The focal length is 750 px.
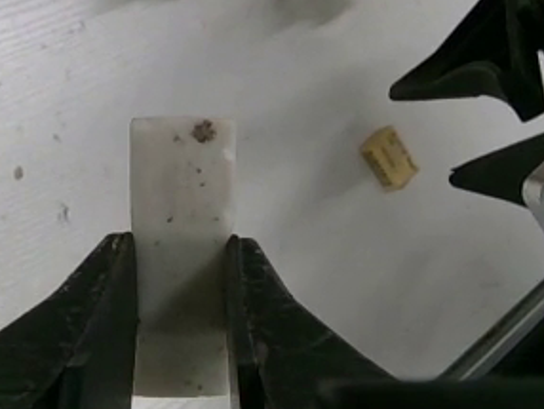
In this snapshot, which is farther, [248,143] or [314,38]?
[314,38]

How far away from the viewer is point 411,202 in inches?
17.86

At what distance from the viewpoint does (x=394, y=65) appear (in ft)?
1.514

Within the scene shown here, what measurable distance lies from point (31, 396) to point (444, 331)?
1.341ft

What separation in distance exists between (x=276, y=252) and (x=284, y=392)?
35.7cm

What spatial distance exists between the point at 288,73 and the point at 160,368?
294mm

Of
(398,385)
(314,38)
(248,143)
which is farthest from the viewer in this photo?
(314,38)

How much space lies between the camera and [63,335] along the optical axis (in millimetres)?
91

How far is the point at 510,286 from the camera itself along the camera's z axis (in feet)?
1.623

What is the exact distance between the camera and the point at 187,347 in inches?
5.45

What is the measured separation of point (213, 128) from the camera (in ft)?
0.473

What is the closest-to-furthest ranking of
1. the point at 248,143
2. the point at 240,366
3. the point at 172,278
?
the point at 240,366, the point at 172,278, the point at 248,143

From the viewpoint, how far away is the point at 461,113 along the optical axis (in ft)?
1.612

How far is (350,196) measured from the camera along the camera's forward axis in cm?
42.7

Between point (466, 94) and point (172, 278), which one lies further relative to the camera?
point (466, 94)

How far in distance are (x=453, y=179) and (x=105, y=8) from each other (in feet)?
0.695

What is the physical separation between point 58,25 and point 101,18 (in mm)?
23

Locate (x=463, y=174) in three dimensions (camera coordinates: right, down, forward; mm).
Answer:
(104, -17, 417)

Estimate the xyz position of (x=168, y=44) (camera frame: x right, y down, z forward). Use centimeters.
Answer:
(-5.2, -8.0, 36.9)

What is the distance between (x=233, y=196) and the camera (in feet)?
0.473

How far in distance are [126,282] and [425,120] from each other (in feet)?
1.252

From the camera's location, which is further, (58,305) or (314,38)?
(314,38)

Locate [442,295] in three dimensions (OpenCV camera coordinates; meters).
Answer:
(0.101, 0.054, 0.458)
